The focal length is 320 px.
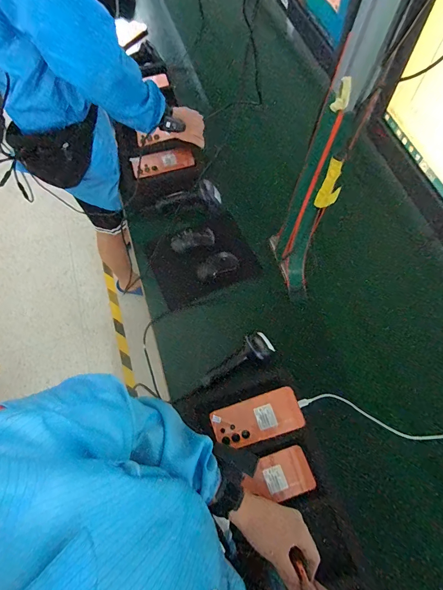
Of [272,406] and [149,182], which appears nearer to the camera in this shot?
[272,406]

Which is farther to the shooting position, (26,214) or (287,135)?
(26,214)

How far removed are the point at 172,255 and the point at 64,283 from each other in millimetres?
958

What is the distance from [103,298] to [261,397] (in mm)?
1071

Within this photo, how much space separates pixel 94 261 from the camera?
1542mm

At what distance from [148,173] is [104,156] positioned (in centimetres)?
11.8

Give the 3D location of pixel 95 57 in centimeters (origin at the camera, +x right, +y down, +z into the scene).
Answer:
(-24.2, -45.2, 61.2)

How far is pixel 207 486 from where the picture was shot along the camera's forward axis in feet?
1.314

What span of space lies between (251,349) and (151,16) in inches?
56.04

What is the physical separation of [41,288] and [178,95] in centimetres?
105.7

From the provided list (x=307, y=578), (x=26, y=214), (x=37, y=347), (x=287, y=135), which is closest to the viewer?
(x=307, y=578)

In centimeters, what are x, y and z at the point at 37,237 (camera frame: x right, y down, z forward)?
(-95.4, -29.5, 161.3)

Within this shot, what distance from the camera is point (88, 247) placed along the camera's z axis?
1.572 meters

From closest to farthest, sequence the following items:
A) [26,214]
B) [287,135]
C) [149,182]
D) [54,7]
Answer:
[54,7]
[287,135]
[149,182]
[26,214]

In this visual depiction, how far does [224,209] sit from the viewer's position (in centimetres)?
83.2

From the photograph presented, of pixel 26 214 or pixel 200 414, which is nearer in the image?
pixel 200 414

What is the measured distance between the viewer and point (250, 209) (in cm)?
82.4

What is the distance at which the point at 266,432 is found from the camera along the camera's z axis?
1.974 feet

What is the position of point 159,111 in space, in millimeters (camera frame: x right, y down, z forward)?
(-145, -426, 751)

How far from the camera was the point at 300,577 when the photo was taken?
16.35 inches

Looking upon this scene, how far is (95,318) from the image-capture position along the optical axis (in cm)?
144.2

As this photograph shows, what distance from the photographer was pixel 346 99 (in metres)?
0.433

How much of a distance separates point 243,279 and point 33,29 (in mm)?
594
